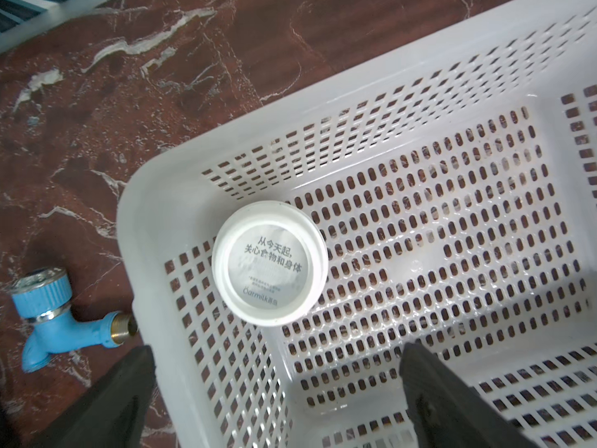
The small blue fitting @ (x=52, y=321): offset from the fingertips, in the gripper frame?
Left: 7.5 inches, down: 4.1 inches and forward: 4.1 inches
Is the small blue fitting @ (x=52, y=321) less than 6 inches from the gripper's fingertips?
No
